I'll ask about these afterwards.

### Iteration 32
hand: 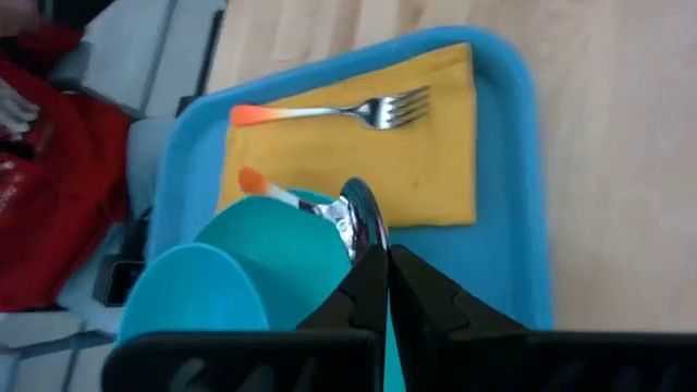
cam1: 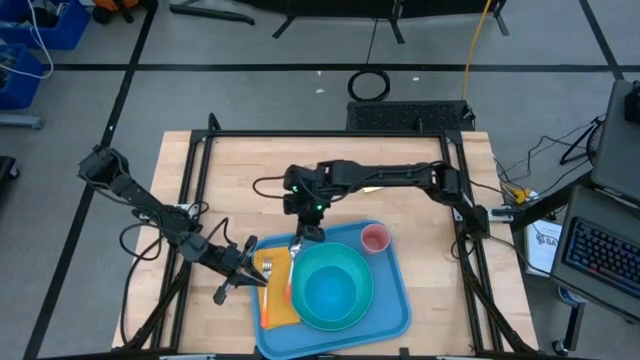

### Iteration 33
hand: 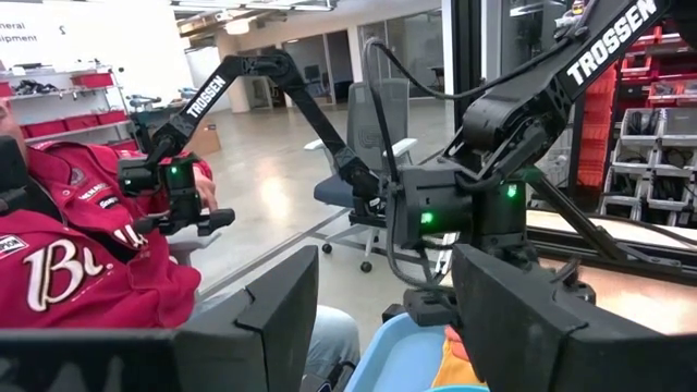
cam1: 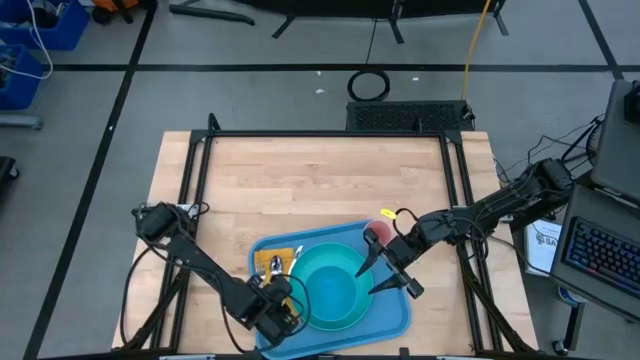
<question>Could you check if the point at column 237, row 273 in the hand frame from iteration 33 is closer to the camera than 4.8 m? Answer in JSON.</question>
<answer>{"value": true}</answer>
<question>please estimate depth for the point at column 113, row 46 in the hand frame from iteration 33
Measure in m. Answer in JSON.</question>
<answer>{"value_m": 5.622}</answer>
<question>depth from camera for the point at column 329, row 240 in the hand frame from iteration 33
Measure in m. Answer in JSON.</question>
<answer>{"value_m": 2.527}</answer>
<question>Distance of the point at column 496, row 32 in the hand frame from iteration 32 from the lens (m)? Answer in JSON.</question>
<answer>{"value_m": 0.248}</answer>
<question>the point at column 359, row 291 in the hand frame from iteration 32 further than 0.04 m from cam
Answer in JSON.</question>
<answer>{"value": true}</answer>
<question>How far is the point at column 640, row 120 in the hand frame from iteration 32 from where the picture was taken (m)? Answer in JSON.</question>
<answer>{"value_m": 0.198}</answer>
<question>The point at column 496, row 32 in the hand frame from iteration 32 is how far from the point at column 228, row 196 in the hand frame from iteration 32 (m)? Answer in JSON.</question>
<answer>{"value_m": 0.260}</answer>
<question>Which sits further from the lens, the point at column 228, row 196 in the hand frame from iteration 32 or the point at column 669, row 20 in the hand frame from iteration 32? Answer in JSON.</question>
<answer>{"value": "point at column 228, row 196 in the hand frame from iteration 32"}</answer>
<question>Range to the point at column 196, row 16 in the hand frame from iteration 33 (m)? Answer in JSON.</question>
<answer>{"value_m": 5.692}</answer>
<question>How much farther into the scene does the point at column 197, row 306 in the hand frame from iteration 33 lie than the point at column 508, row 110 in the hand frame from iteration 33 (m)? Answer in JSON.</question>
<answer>{"value_m": 0.571}</answer>
